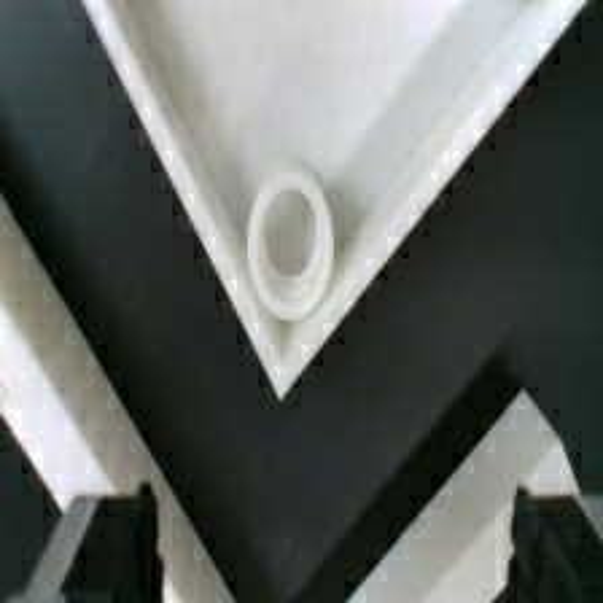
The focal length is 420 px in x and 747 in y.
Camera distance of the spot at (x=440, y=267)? Approximately 195 millimetres.
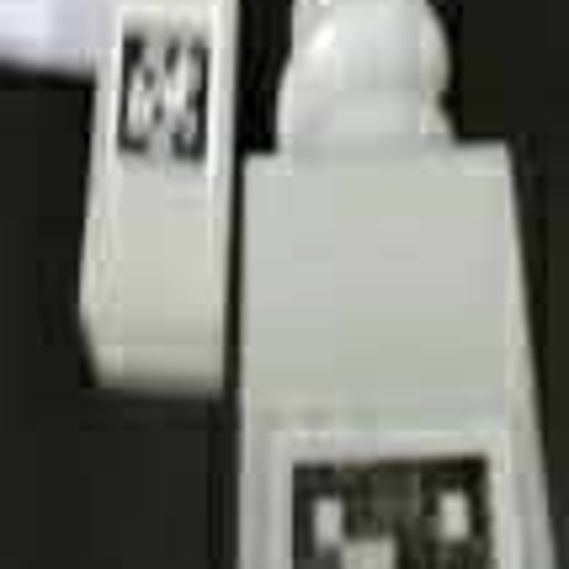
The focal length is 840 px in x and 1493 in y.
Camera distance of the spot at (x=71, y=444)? Approximately 203 millimetres.
